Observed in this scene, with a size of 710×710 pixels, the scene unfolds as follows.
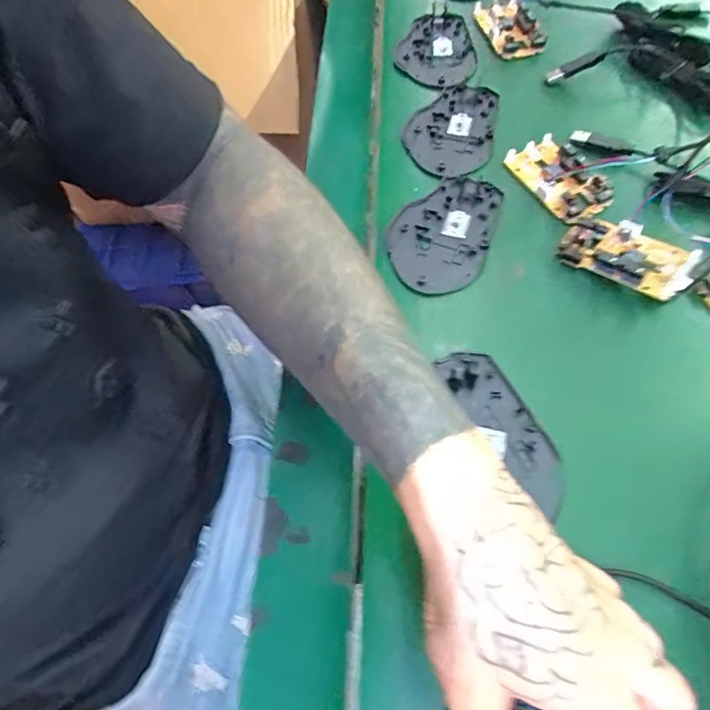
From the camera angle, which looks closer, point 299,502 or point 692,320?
point 299,502

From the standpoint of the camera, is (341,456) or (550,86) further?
(550,86)

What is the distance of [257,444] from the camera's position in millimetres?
392

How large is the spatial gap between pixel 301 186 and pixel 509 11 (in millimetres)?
384

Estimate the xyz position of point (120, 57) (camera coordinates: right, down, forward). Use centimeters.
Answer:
(-10.1, -12.8, 20.6)

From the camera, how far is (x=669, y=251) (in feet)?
1.051

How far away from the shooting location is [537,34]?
0.459 meters

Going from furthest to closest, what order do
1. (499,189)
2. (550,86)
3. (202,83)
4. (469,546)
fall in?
1. (550,86)
2. (499,189)
3. (202,83)
4. (469,546)

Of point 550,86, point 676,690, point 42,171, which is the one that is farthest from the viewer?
point 550,86

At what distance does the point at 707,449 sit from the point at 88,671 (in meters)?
0.422

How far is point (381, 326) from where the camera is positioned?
21.3 cm

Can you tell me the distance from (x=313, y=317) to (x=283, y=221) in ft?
0.162

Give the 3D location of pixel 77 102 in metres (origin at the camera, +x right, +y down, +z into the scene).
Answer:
(-0.117, -0.106, 0.202)

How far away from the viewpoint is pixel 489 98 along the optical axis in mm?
413

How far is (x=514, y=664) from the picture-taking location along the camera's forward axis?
16.6 cm

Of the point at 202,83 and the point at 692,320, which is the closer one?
the point at 202,83

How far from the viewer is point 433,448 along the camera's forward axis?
0.184 meters

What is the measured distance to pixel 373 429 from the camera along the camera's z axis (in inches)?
7.70

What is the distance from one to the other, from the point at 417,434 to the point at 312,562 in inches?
4.45

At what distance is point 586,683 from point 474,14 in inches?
22.13

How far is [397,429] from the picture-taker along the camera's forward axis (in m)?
0.187

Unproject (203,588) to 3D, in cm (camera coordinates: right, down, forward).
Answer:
(-11.6, 17.8, 36.5)

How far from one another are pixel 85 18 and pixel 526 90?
0.393m
